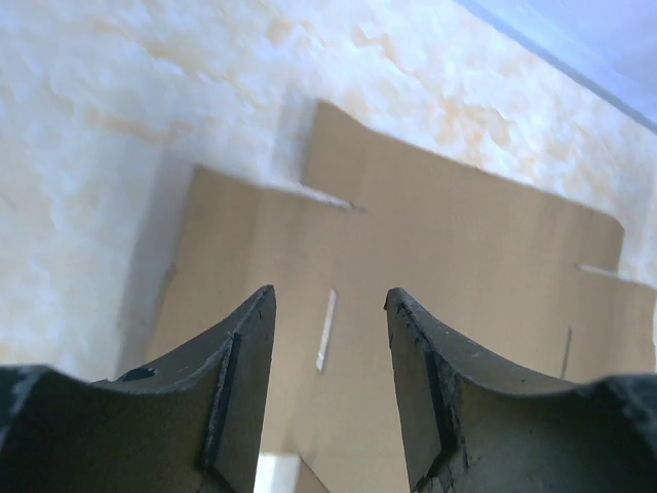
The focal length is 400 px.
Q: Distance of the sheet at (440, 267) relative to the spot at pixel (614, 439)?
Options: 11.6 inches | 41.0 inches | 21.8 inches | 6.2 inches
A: 11.6 inches
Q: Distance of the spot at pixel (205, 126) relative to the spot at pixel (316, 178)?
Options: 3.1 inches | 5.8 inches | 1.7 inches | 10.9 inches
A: 3.1 inches
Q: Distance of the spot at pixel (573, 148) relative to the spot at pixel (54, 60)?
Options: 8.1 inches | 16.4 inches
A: 16.4 inches
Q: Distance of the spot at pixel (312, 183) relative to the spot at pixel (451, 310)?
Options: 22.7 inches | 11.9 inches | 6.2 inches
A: 6.2 inches
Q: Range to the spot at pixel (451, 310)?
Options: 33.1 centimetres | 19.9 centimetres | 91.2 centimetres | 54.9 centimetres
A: 33.1 centimetres
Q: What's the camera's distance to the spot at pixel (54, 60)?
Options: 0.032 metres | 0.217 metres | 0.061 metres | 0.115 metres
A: 0.217 metres
